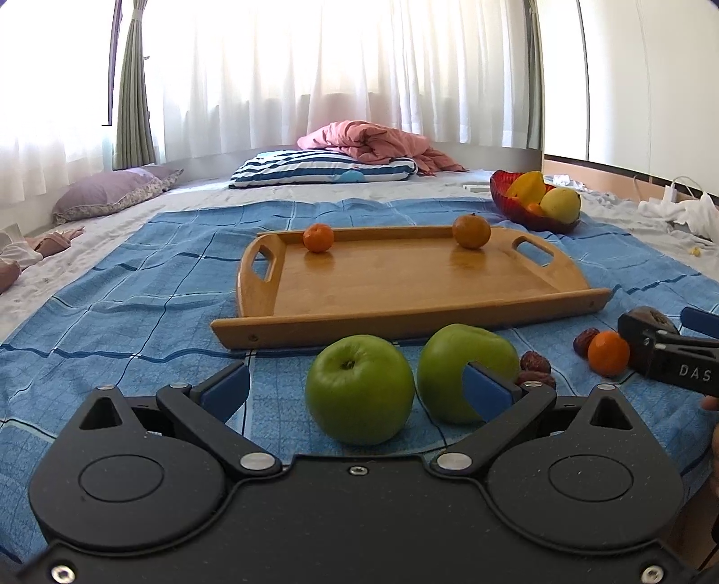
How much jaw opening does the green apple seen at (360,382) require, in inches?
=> 2.1 in.
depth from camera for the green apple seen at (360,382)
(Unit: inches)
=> 5.9 in.
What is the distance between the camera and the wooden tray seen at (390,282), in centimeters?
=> 34.9 cm.
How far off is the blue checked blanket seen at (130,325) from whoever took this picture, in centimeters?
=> 27.3 cm.
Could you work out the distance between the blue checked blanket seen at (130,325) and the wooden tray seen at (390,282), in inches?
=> 10.7 in.
